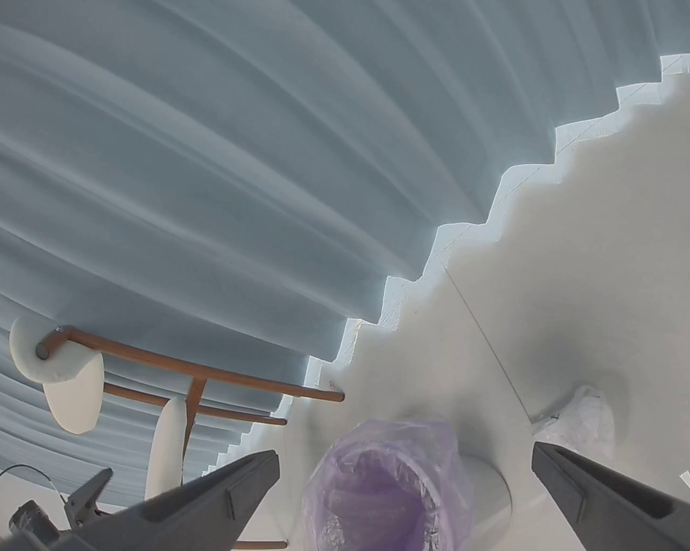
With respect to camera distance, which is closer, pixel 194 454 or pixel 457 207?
pixel 457 207

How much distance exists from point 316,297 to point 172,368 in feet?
1.14

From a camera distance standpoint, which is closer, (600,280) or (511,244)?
(600,280)

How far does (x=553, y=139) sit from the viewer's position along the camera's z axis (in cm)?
48.2

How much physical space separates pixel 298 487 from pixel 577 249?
3.256ft

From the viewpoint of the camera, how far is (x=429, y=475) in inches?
8.92

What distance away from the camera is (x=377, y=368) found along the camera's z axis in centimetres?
67.9

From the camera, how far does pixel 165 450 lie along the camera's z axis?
1.342 ft

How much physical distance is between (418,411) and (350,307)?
29.4cm

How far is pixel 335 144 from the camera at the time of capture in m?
0.52

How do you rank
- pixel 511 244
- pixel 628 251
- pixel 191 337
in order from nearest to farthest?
pixel 628 251 → pixel 511 244 → pixel 191 337

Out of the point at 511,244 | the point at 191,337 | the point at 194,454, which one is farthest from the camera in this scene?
the point at 194,454

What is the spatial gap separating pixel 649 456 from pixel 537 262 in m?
0.39

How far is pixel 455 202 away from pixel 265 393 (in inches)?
33.63

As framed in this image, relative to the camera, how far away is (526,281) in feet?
1.50

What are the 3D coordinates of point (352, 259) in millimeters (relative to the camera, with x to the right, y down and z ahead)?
(17, -38, 681)

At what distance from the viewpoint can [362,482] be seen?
0.32 meters

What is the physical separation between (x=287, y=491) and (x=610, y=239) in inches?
43.81

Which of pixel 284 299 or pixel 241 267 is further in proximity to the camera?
pixel 284 299

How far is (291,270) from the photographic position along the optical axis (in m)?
0.59

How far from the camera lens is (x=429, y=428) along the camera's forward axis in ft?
0.91

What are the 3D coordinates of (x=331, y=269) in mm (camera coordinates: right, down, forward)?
(-31, -13, 648)

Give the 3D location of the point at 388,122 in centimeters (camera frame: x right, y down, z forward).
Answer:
(6.4, -26.1, 44.6)
